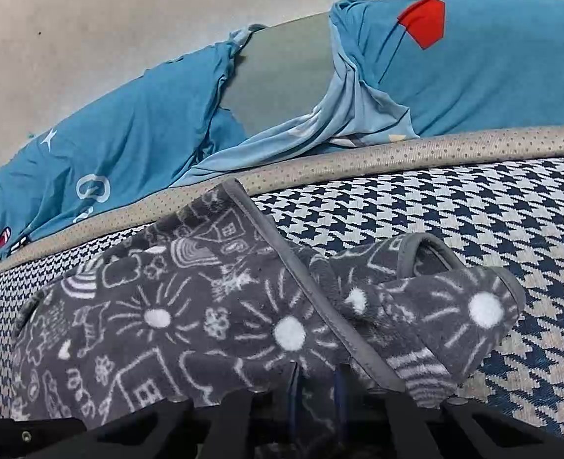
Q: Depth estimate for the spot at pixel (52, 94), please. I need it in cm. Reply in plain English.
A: 53.9cm from the camera.
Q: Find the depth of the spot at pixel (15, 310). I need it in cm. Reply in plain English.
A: It's about 42.8cm away.
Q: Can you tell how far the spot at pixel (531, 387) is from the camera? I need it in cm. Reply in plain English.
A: The camera is 14.2cm from the spot at pixel (531, 387).
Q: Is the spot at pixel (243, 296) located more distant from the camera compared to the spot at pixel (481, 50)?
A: no
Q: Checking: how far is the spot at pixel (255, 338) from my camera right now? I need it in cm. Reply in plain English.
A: The depth is 16.8cm.
